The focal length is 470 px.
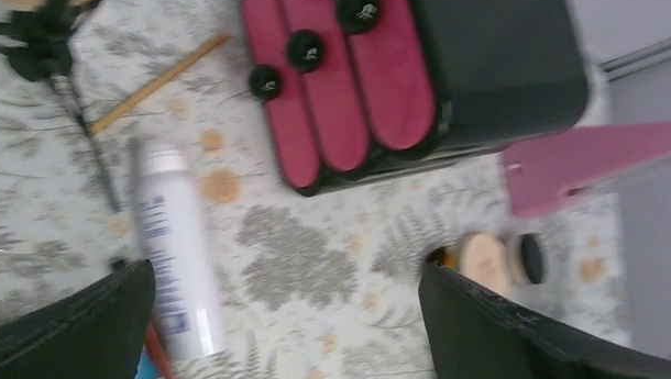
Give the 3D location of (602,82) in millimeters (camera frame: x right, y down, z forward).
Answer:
(464, -185, 875)

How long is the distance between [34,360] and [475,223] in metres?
0.549

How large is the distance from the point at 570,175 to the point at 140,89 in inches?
18.86

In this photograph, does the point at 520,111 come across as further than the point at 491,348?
Yes

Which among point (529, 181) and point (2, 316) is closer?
point (2, 316)

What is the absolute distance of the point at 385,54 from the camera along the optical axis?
0.305 metres

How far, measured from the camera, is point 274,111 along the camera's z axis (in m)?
0.408

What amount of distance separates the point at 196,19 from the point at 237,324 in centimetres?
26.0

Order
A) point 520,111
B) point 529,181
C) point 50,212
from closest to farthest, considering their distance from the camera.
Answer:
point 50,212
point 520,111
point 529,181

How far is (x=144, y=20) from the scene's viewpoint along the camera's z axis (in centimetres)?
37.4

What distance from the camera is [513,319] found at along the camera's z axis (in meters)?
0.099

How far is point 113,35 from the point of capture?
0.356 m

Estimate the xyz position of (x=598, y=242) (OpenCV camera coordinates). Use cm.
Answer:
(40.0, 8.2, 75.0)

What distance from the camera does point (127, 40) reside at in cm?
36.2

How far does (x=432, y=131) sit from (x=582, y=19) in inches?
24.44

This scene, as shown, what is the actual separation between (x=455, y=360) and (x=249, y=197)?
30.1cm

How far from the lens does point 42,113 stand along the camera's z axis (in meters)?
0.313

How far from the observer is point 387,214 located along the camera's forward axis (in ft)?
1.616

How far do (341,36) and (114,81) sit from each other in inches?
6.82

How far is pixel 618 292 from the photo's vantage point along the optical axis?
2.482 ft

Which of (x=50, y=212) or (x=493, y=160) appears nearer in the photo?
(x=50, y=212)

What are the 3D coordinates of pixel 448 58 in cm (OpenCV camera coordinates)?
(6.5, -7.6, 28.8)

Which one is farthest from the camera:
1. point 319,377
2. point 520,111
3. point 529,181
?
point 529,181
